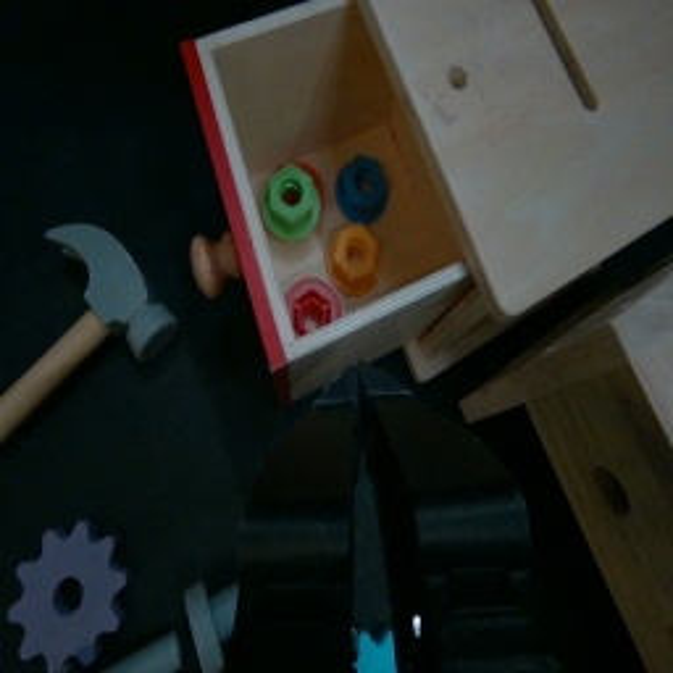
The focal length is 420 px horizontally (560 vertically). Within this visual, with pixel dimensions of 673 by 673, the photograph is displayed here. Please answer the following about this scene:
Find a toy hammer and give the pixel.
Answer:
(109, 290)

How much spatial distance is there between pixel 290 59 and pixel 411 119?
0.217ft

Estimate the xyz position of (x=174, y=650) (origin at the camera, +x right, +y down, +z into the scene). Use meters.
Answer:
(-0.079, 0.111, 0.199)

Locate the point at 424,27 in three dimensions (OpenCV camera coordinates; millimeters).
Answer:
(35, -96, 166)

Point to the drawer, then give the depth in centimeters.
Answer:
[329, 211], 25.3 centimeters

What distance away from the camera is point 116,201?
0.248 meters

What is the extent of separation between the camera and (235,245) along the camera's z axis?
0.159m

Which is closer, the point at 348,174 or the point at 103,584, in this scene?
the point at 103,584

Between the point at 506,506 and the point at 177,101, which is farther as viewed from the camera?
the point at 177,101

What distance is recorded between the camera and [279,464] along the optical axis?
0.086 m

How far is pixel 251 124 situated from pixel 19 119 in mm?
152

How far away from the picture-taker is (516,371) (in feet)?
0.613

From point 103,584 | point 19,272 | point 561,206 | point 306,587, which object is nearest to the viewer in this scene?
point 306,587

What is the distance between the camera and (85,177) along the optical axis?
0.814 feet

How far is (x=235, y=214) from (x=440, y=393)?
0.149 m

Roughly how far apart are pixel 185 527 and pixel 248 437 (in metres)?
0.048

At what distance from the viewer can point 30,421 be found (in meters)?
0.221

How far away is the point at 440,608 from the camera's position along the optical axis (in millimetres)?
70

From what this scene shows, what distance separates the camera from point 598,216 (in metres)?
0.161
